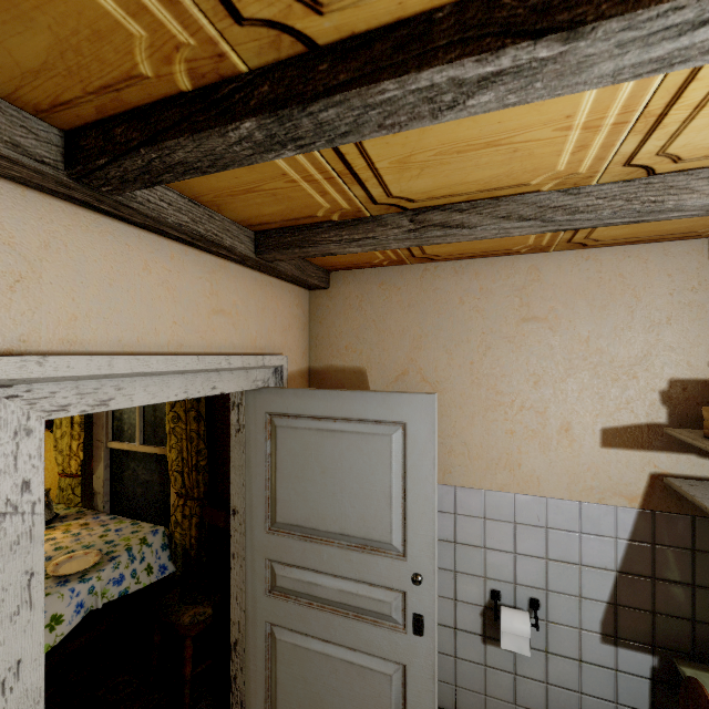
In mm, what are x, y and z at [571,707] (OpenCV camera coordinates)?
(1265, 2061, 2070)

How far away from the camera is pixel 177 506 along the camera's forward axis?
115 inches

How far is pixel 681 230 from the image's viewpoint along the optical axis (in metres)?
1.75

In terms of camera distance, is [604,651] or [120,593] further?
[120,593]

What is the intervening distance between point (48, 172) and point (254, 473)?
1.66m

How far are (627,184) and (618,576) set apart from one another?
6.75ft

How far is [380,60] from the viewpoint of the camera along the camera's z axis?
0.66 m

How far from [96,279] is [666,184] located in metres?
1.96

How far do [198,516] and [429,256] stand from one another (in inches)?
104

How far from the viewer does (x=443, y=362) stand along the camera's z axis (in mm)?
2322

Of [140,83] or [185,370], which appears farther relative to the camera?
[185,370]

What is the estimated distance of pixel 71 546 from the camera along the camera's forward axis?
266 centimetres

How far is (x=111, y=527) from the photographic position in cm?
295

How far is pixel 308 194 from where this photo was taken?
135 centimetres

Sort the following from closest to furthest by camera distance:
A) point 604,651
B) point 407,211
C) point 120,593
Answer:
point 407,211, point 604,651, point 120,593

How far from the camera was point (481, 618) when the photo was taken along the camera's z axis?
2.24 meters

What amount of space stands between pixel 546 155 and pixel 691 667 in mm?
2455

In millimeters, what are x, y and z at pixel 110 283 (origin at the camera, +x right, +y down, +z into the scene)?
(-868, -254, 1260)

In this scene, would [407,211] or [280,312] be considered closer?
[407,211]

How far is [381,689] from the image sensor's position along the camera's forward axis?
181cm

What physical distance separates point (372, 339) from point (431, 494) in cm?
113

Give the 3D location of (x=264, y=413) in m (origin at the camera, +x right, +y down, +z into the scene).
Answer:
(-0.52, 0.34, 2.06)

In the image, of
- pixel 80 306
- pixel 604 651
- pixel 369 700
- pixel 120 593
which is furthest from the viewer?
pixel 120 593
